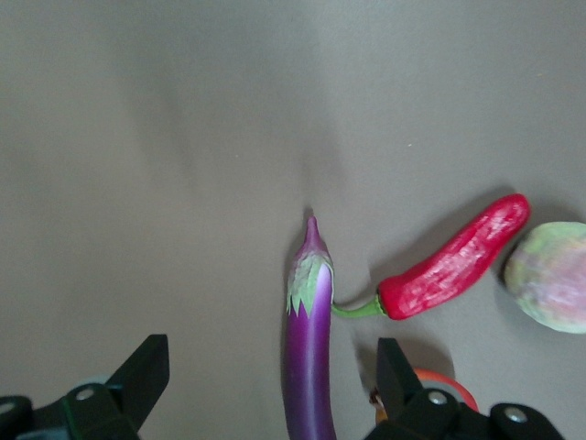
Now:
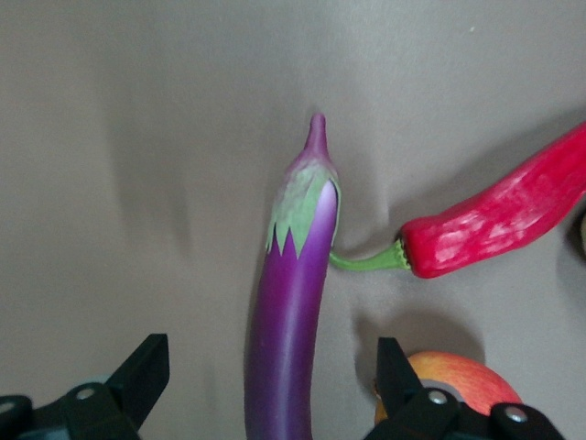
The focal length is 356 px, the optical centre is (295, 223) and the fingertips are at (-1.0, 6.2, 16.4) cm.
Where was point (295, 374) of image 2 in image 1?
[317, 395]
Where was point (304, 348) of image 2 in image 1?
[321, 377]
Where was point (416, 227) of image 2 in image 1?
[386, 287]
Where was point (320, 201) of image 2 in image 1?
[318, 279]
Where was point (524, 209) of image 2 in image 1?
[456, 271]
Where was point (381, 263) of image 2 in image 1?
[367, 312]
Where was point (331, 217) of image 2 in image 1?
[328, 287]
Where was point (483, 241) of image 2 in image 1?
[432, 294]
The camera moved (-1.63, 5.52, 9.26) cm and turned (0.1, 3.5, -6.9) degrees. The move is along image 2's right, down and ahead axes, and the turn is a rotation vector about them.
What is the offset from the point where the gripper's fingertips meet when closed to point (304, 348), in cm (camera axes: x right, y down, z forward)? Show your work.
In image 1: (321, 377)
Lens distortion: small
With the camera's turn undone = (321, 377) rotated by (-0.1, -3.5, 6.9) degrees = (281, 378)
Disparity in y = 378 - 348 = 30 px
Pixels from centre = 378 - 223 = 155 px
Depth = (focal length * move down - pixels from centre * move ahead) / disparity = (356 * 5.52 - 155 * 9.26) / 30 = (1965.12 - 1435.3) / 30 = 529.82 / 30 = 17.7 cm
Right of the camera = (x - centre x) * depth / focal length = (304 - 295) * 17.7 / 356 = 0.4 cm
Down from the camera = (y - centre y) * depth / focal length = (348 - 223) * 17.7 / 356 = 6.2 cm
Offset = (right, down, depth) - fingertips = (0.4, 6.2, 17.7) - (-1.0, 6.2, 16.4) = (1.4, 0.0, 1.3) cm
If I closed now, would that point be between the fingertips? maybe
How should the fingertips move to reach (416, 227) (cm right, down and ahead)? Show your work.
In image 1: (386, 287)
Lens distortion: small
With the camera's turn undone = (386, 287) rotated by (-0.1, -3.5, 6.9) degrees = (355, 296)
Disparity in y = 296 - 227 = 69 px
Pixels from centre = 296 - 223 = 73 px
Depth = (focal length * move down - pixels from centre * move ahead) / disparity = (356 * 5.52 - 73 * 9.26) / 69 = (1965.12 - 675.98) / 69 = 1289.14 / 69 = 18.7 cm
Right of the camera = (x - centre x) * depth / focal length = (416 - 295) * 18.7 / 356 = 6.4 cm
Down from the camera = (y - centre y) * depth / focal length = (227 - 223) * 18.7 / 356 = 0.2 cm
Offset = (right, down, depth) - fingertips = (6.4, 0.2, 18.7) - (-1.0, 6.2, 16.4) = (7.4, -6.0, 2.3) cm
If I closed now, would that point be between the fingertips? no
